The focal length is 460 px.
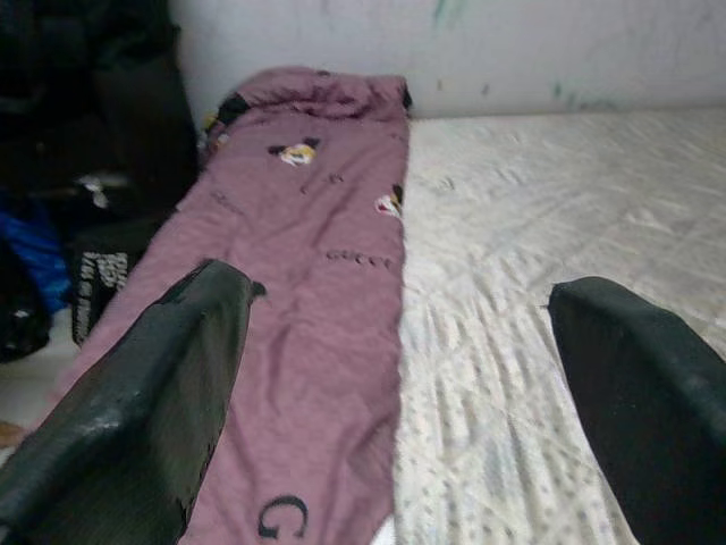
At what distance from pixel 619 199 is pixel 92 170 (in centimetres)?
105.1

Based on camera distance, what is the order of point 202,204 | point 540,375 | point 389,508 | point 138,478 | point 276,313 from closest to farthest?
point 138,478 < point 389,508 < point 540,375 < point 276,313 < point 202,204

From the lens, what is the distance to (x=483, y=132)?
1.12m

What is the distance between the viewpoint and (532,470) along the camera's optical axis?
1.433 ft

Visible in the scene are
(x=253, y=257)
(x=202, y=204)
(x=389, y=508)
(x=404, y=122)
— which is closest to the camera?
(x=389, y=508)

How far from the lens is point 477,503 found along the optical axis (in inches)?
16.34

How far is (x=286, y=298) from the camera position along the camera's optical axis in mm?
630

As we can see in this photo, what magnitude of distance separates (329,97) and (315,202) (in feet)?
1.40

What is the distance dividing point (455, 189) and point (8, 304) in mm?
1094

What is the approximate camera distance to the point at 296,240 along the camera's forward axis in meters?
0.74

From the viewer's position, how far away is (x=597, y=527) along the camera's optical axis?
39.3cm

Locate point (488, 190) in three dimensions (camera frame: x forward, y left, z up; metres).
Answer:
(0.883, -0.236, 0.148)

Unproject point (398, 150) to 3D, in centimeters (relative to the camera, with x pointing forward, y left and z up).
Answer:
(98.6, -7.2, 25.1)

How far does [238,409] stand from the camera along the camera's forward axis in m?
0.49

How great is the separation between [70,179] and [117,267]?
211 mm

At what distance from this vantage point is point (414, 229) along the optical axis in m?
0.79

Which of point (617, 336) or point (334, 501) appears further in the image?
point (334, 501)

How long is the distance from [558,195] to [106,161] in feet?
3.00

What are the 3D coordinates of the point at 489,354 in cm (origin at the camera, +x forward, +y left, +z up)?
(55.5, -15.0, -10.5)

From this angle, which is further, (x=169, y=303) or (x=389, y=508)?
(x=389, y=508)

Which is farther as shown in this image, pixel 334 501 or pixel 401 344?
pixel 401 344

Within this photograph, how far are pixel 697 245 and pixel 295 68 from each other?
946 millimetres

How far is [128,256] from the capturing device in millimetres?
985
